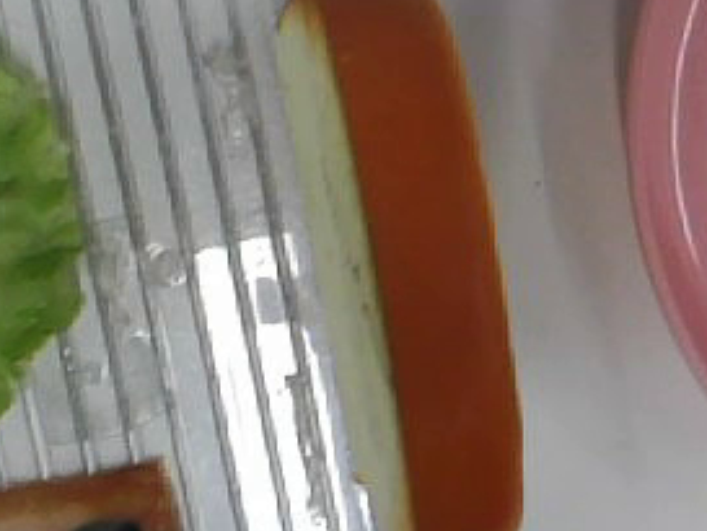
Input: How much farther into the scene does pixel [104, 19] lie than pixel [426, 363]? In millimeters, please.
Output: approx. 135 mm
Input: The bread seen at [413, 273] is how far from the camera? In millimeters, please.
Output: approx. 180 mm
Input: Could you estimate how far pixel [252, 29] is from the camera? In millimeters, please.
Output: approx. 315 mm
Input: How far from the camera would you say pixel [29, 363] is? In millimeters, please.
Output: approx. 321 mm
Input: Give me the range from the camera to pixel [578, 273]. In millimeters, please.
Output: approx. 316 mm
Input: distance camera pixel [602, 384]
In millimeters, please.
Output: approx. 318 mm
